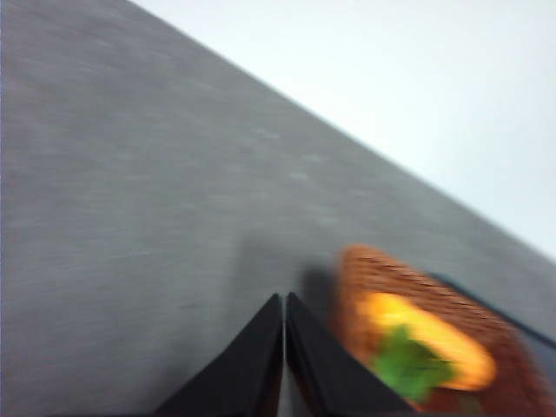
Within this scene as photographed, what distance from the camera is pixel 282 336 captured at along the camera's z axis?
0.104 meters

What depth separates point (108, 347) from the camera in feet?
0.703

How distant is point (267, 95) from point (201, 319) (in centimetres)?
50.4

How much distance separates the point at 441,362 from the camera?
0.248m

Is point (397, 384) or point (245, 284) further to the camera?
point (245, 284)

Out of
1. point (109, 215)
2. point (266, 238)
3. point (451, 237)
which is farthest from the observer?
point (451, 237)

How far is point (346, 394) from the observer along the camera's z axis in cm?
7.3

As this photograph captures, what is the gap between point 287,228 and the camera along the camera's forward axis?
401 millimetres

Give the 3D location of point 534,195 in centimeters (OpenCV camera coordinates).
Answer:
(51.8, -2.7, 83.7)

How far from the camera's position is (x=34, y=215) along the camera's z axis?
0.251 m

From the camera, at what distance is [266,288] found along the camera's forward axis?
31.8cm

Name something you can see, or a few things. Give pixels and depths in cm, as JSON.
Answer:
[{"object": "basket", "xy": [434, 304], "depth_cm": 33.9}]

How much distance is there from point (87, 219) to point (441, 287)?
0.282 m

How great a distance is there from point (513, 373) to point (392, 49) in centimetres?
53.9

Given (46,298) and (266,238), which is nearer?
(46,298)

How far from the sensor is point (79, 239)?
25.6 cm

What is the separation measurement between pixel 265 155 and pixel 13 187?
29.1cm

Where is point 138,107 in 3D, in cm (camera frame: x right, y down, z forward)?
(-15.9, -10.6, 41.8)
